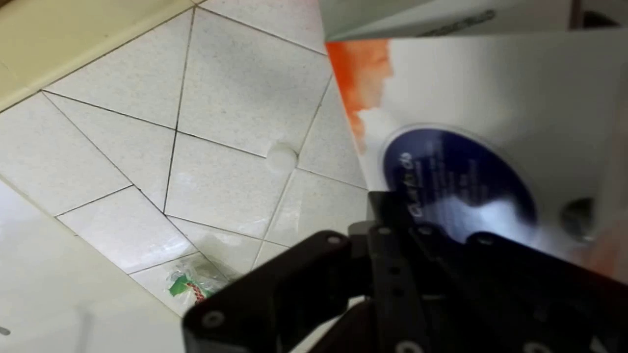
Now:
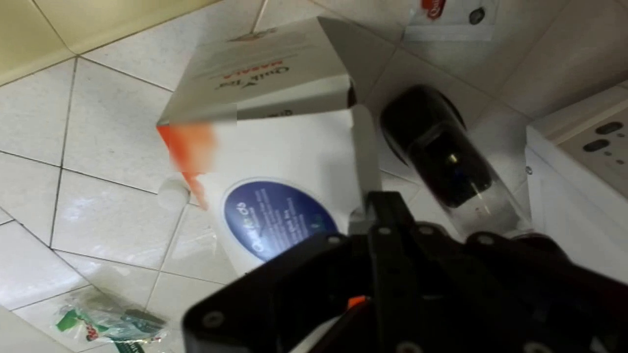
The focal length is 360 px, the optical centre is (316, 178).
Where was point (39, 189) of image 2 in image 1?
[155, 154]
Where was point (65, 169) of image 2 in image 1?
[179, 132]
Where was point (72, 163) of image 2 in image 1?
[186, 125]
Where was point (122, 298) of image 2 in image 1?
[226, 267]
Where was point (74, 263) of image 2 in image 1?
[185, 230]
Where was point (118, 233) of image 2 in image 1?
[226, 199]
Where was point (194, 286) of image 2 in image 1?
hidden
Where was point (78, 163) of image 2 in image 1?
[191, 126]
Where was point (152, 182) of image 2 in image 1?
[261, 145]
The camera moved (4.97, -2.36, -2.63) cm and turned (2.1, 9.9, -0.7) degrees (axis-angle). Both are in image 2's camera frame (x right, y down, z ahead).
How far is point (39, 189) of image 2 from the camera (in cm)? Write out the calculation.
In image 1: (155, 154)
Lens distortion: small
Corrected for the turn = (155, 154) rotated by (-2.1, -9.9, 0.7) degrees = (74, 163)
Shift in x = 74 - 39 = 35 px
Pixels from centre = 74 - 316 = -242 px
Depth = (focal length * move right - pixels from centre * move ahead) / shift = (360 * 4.97 - (-242) * (-2.63)) / 35 = (1789.2 - 636.46) / 35 = 1152.74 / 35 = 32.9 cm
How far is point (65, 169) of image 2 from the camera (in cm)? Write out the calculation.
In image 1: (179, 132)
Lens distortion: small
Corrected for the turn = (179, 132) rotated by (-2.1, -9.9, 0.7) degrees = (103, 140)
Shift in x = 103 - 65 = 38 px
Pixels from centre = 103 - 316 = -213 px
Depth = (focal length * move right - pixels from centre * move ahead) / shift = (360 * 4.97 - (-213) * (-2.63)) / 38 = (1789.2 - 560.19) / 38 = 1229.01 / 38 = 32.3 cm
